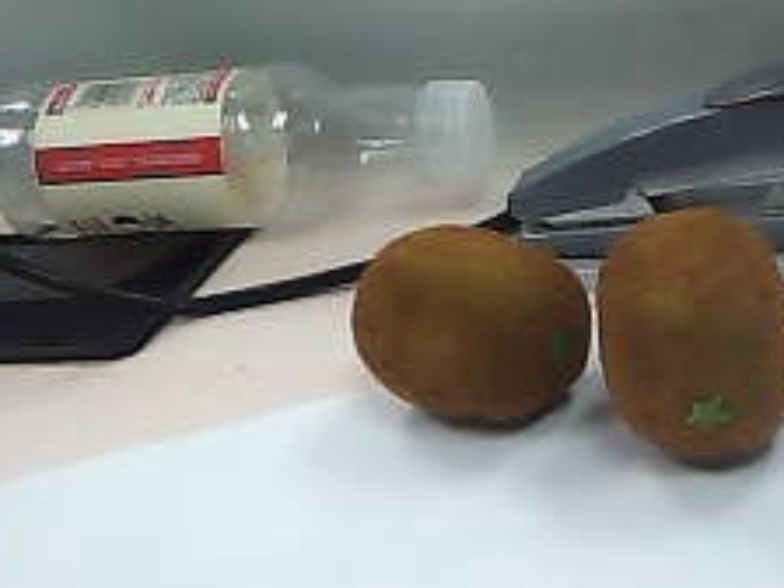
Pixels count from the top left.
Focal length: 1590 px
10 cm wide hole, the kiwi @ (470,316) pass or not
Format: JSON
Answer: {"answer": true}
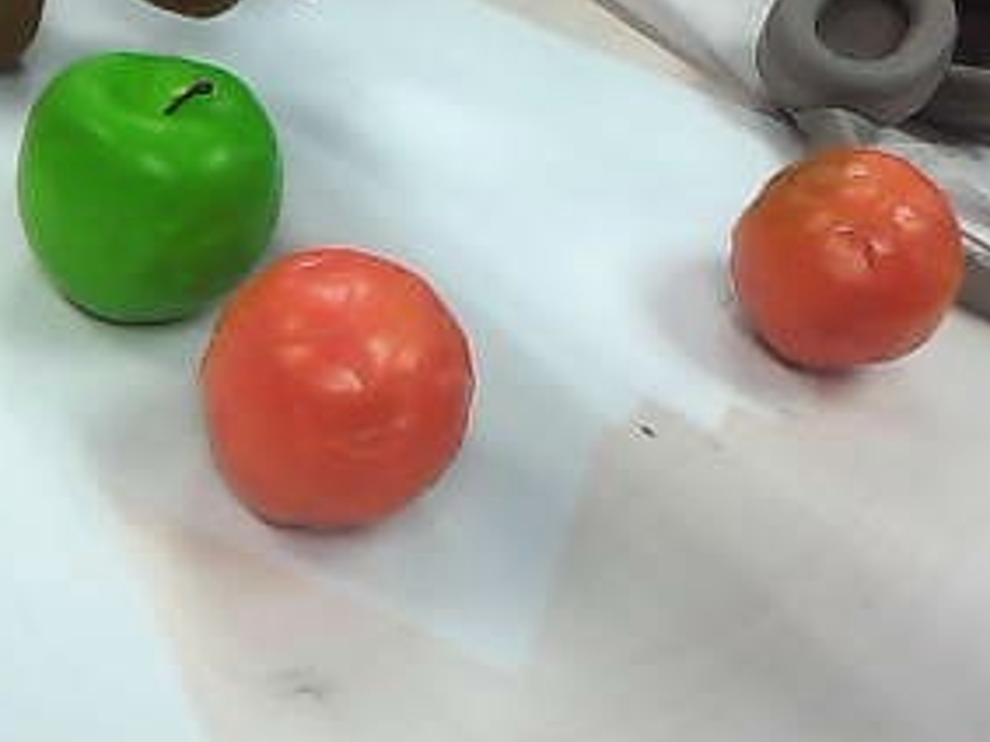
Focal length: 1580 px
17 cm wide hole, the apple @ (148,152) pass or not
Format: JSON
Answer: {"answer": true}
